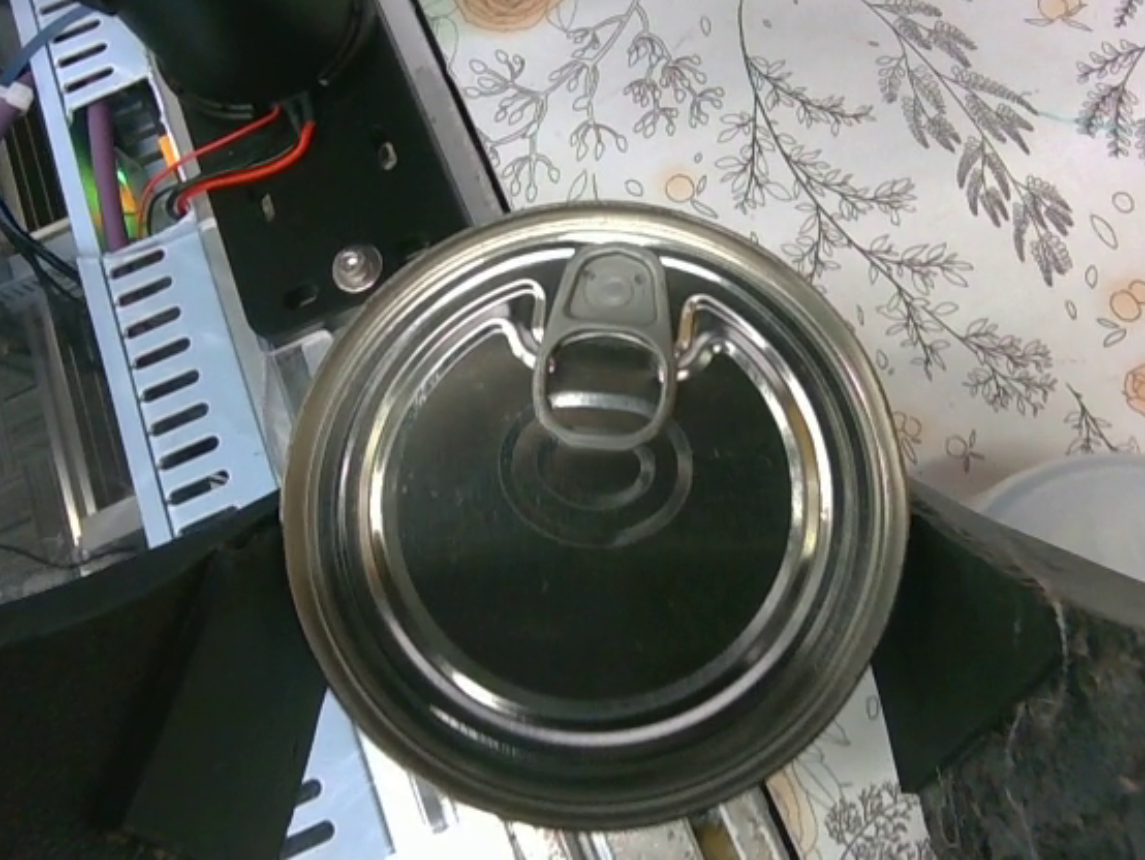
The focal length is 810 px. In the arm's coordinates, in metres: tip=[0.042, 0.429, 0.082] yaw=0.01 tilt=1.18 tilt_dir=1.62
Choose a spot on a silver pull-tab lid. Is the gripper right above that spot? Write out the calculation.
Silver pull-tab lid: pixel (610, 300)
Where the gripper would land: (603, 474)
Gap right in the image ≈ 0.005 m
Gap up in the image ≈ 0.019 m
Image right, in the arm's axes = (cos(yaw), sin(yaw)) = (cos(0.01), sin(0.01)) = (1.000, 0.010)
Image up, in the arm's axes = (-sin(yaw), cos(yaw)) = (-0.010, 1.000)
Move = gap right · image right + gap up · image up = 0.005 · (1.000, 0.010) + 0.019 · (-0.010, 1.000) = (0.005, 0.019) m
New position = tip + move = (0.042, 0.429) + (0.005, 0.019) = (0.047, 0.448) m
Length of the move = √(0.005² + 0.019²) = 0.01965 m
Lined up (within 0.02 m)? 0.01965 < 0.02, so yes
